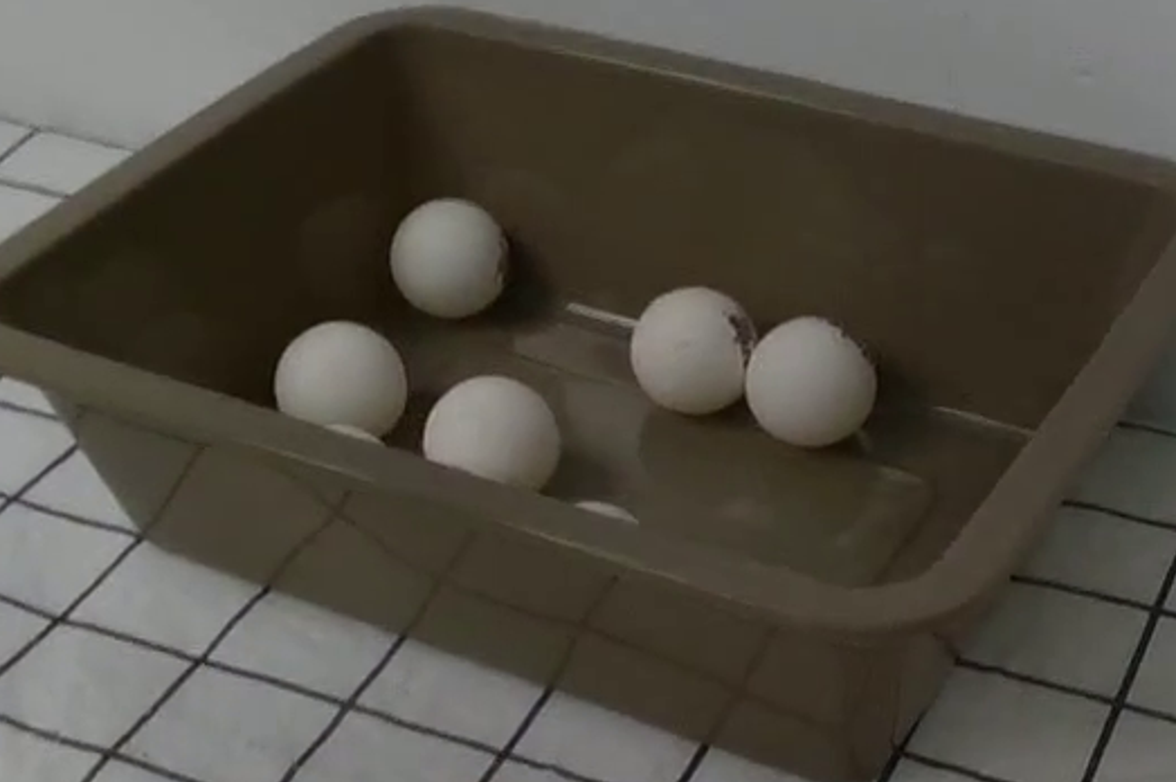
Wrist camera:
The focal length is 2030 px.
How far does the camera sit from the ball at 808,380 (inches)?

Roughly 24.7 inches

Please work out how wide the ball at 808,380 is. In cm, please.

Roughly 4.1 centimetres

